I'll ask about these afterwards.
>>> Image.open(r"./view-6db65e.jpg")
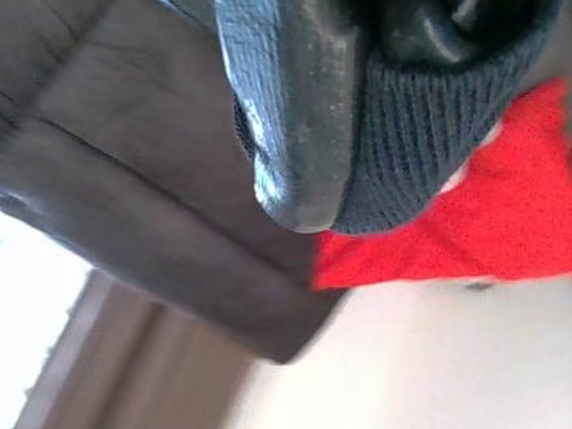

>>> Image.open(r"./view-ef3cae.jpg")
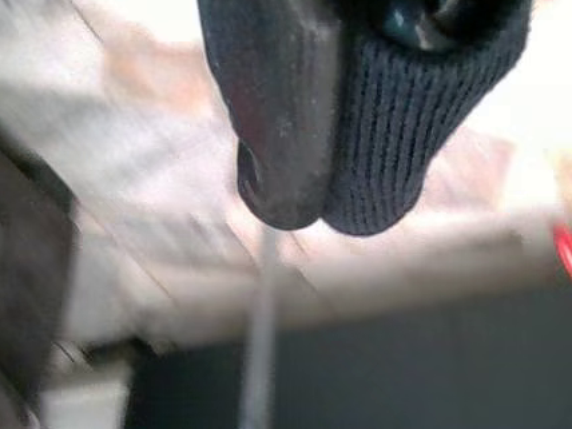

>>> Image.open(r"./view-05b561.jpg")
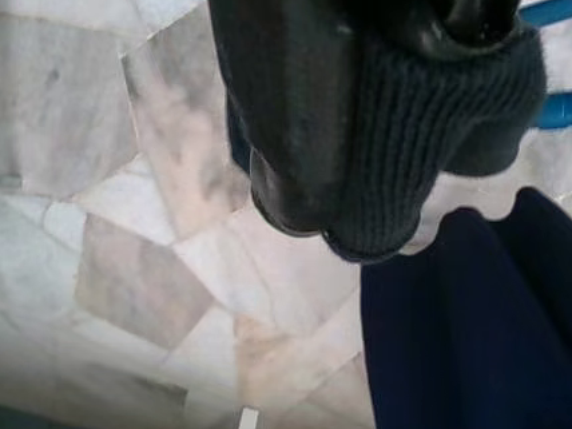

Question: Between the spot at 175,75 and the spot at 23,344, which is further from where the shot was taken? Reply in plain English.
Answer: Probably the spot at 23,344.

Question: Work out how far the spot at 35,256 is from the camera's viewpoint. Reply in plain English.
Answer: It's about 1040 mm away.

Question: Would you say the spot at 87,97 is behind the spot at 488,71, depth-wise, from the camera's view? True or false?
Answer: True

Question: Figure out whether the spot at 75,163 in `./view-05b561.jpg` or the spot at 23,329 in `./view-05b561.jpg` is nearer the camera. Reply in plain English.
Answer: The spot at 75,163 in `./view-05b561.jpg`, by the look of it.

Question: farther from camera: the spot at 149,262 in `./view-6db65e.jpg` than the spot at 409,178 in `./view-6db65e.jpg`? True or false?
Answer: True

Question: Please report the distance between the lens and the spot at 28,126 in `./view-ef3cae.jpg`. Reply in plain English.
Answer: 1058 mm, roughly.

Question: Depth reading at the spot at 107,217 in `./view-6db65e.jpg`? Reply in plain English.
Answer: It's roughly 1032 mm from the lens.

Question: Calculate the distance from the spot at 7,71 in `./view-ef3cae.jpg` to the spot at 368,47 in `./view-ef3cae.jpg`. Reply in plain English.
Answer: That's roughly 1038 mm.

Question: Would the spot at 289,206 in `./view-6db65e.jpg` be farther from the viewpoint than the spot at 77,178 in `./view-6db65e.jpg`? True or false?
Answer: False

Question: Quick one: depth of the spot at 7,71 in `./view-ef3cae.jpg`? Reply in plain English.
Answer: It's roughly 976 mm from the lens.

